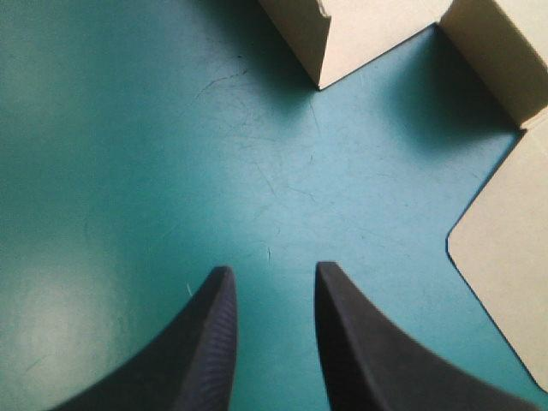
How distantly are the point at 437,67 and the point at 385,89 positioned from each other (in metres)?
0.04

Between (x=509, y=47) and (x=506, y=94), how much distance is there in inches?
1.88

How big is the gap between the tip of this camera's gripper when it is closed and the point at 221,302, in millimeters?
29

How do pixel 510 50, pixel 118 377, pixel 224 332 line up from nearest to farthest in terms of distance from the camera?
pixel 118 377
pixel 224 332
pixel 510 50

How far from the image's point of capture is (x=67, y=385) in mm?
251

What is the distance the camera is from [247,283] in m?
0.27

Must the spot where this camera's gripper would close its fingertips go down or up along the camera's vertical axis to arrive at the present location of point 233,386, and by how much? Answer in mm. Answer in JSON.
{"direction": "down", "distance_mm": 91}

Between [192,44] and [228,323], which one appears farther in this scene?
[192,44]

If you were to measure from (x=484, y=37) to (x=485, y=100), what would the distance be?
5.3 cm

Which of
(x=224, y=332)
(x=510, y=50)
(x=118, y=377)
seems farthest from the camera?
(x=510, y=50)

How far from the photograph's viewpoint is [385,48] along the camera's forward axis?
0.31 metres

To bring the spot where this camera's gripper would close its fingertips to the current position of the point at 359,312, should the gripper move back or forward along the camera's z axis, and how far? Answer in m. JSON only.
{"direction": "back", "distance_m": 0.032}

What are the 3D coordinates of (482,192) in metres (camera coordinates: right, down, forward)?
(0.145, 0.005, 0.292)

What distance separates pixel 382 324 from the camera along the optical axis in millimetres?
83

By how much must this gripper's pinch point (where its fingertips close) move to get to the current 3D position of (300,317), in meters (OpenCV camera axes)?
(0.018, 0.052, 0.148)

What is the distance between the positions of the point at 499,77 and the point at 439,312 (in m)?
0.16

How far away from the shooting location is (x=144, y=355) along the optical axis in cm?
7.6

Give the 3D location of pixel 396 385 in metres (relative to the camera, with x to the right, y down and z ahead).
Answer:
(0.018, 0.030, 0.063)

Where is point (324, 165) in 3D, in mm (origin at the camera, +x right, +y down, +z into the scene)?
(36, -13, 288)

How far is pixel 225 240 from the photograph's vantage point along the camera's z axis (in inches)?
10.79

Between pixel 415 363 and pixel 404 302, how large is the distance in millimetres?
219

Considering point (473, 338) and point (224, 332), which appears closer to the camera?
point (224, 332)

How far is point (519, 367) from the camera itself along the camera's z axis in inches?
10.72

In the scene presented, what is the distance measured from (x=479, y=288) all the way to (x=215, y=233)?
6.90 inches

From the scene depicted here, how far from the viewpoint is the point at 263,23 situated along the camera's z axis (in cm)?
30.6

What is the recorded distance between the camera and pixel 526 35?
230mm

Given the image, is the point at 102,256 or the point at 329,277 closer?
the point at 329,277
